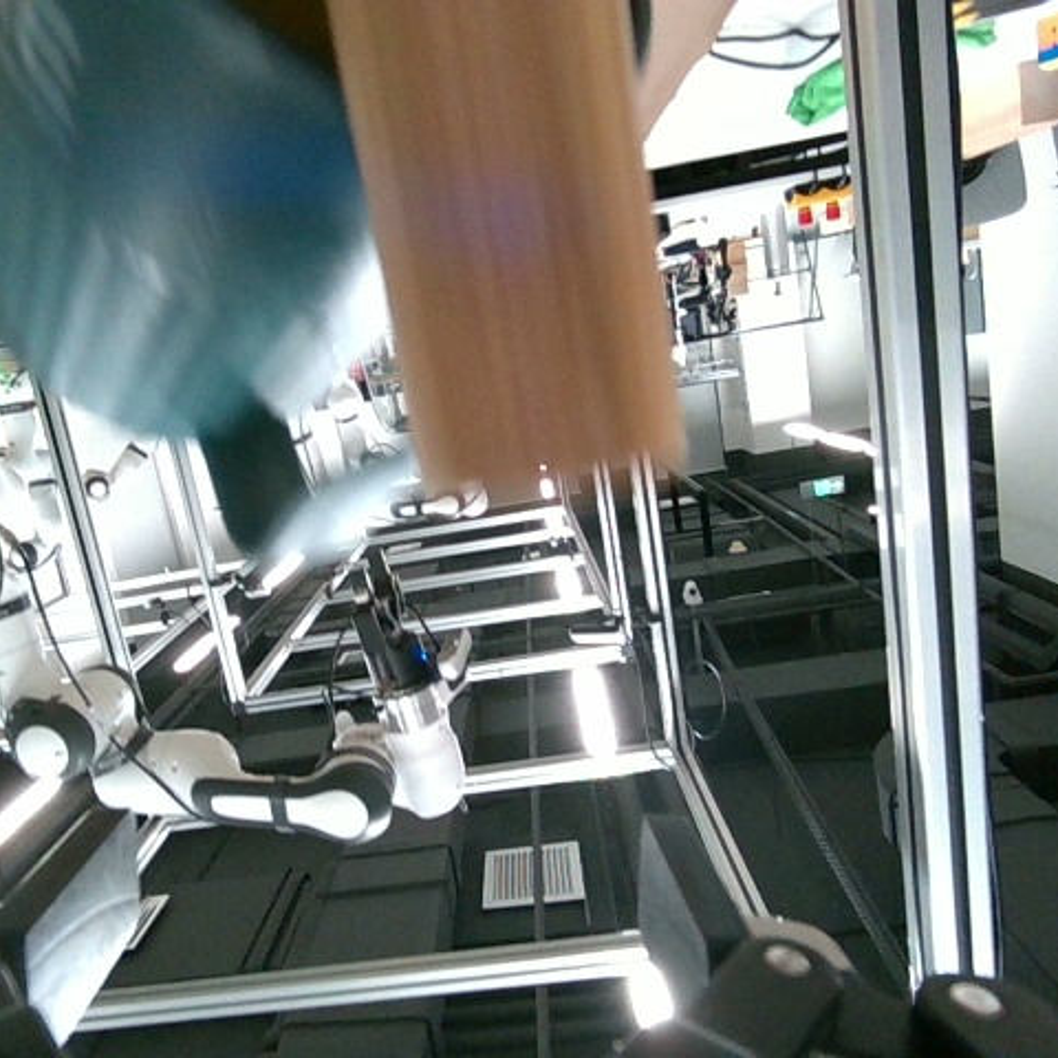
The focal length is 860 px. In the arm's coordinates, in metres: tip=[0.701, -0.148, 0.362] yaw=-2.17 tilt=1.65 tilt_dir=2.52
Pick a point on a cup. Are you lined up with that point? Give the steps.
Cup: pixel (131, 199)
Going straight down, the gripper lands at: (302, 488)
Offset right in the image ≈ -0.008 m
Offset up in the image ≈ 0.028 m
Image right, in the arm's axes = (cos(yaw), sin(yaw)) = (cos(-2.17), sin(-2.17)) = (-0.564, -0.826)
Image up, in the arm's axes = (-sin(yaw), cos(yaw)) = (0.826, -0.564)
Move = offset right × image right + offset up × image up = -0.008 × (-0.564, -0.826) + 0.028 × (0.826, -0.564) = (0.028, -0.009) m
New position = tip + move = (0.701, -0.148) + (0.028, -0.009) = (0.729, -0.157) m
Length of the move = √(0.028² + (-0.009)²) = 0.029 m
Lined up (within 0.02 m)? 0.029 ≥ 0.02, so no
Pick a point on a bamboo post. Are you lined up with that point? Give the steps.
Bamboo post: pixel (505, 219)
Going straight down, the gripper lands at: (302, 488)
Offset right in the image ≈ 0.036 m
Offset up in the image ≈ 0.084 m
Image right, in the arm's axes = (cos(yaw), sin(yaw)) = (cos(-2.17), sin(-2.17)) = (-0.564, -0.826)
Image up, in the arm's axes = (-sin(yaw), cos(yaw)) = (0.826, -0.564)
Move = offset right × image right + offset up × image up = 0.036 × (-0.564, -0.826) + 0.084 × (0.826, -0.564) = (0.049, -0.077) m
New position = tip + move = (0.701, -0.148) + (0.049, -0.077) = (0.750, -0.225) m
Length of the move = √(0.049² + (-0.077)²) = 0.091 m
Lined up (within 0.02 m)? 0.091 ≥ 0.02, so no
